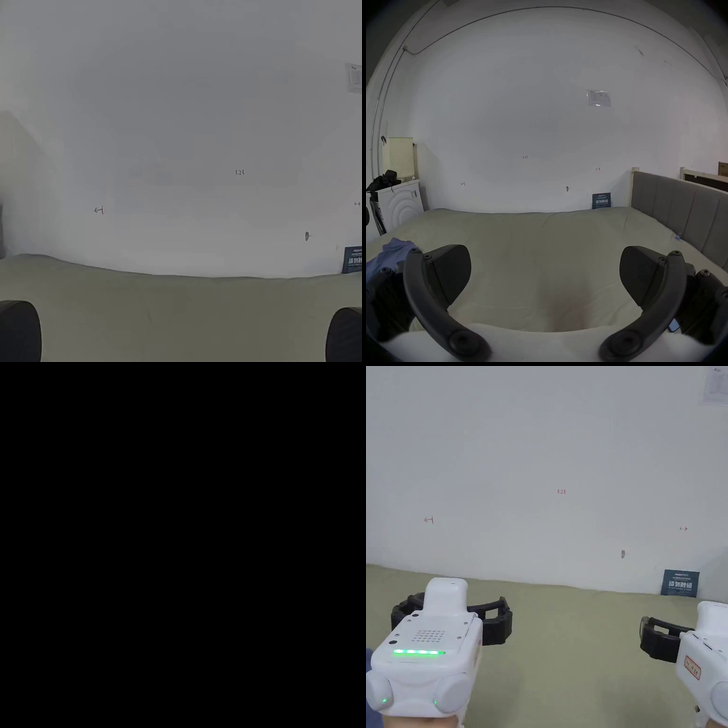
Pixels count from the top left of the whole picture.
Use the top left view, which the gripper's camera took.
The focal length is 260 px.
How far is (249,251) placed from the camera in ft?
3.602

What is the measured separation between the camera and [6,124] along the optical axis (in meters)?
1.205

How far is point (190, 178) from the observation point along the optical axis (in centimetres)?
111.8

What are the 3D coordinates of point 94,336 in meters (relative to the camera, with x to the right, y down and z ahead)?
(-0.230, 0.407, 0.569)

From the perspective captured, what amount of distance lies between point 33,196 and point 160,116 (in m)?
0.777

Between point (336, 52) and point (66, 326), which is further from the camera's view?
point (336, 52)

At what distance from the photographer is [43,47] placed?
116.4cm

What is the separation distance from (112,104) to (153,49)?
0.331 metres

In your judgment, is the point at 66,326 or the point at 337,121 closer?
the point at 66,326

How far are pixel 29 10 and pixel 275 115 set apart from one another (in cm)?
154.5

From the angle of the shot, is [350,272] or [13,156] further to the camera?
[13,156]

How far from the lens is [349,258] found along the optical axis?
105.3 centimetres

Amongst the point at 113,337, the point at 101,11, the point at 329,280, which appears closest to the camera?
the point at 113,337

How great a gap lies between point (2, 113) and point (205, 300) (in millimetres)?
1415

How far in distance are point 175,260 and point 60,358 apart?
2.346 feet

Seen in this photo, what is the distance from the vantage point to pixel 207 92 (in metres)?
1.102

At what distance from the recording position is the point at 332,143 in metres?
1.064

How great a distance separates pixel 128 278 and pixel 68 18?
4.483 ft

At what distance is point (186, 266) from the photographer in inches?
44.06

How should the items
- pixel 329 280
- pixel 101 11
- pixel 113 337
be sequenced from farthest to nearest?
pixel 101 11 > pixel 329 280 > pixel 113 337

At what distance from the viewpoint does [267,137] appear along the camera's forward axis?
1.089 meters

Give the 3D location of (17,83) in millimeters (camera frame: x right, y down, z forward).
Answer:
(-922, -552, 1190)

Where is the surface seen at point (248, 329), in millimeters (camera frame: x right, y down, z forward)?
(191, 424, 636)
